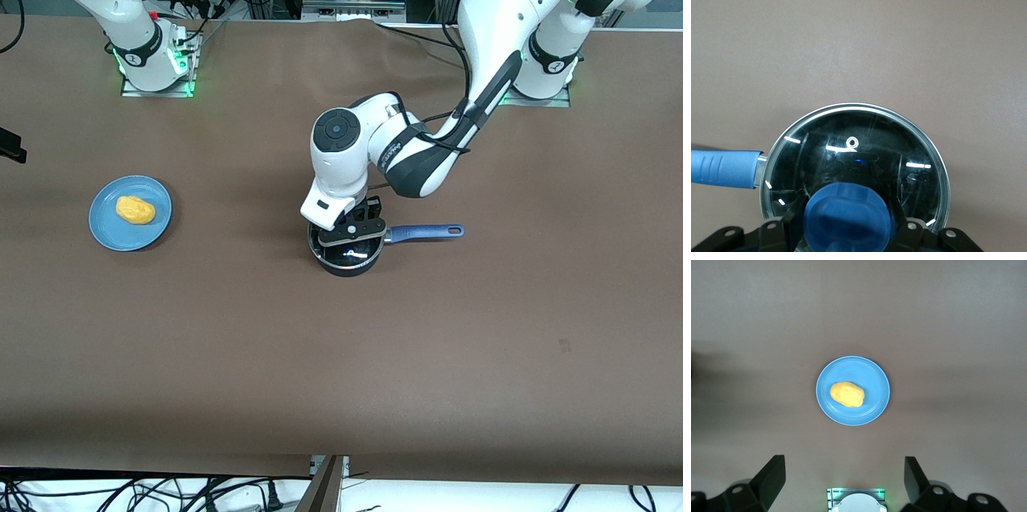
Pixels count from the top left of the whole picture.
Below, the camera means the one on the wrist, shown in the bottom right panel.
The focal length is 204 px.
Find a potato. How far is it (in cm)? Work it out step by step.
Pixel: (847, 394)
Edges: (832, 386), (862, 401)
Size in pixels = √((862 - 832)² + (401 - 386)²) = 34 px
Real size ≈ 8.9 cm
Depth = focal length · real size / size in pixels = 204 · 8.9 / 34 = 53.4 cm
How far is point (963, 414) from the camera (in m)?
0.575
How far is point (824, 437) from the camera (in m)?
0.609
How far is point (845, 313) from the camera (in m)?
0.507
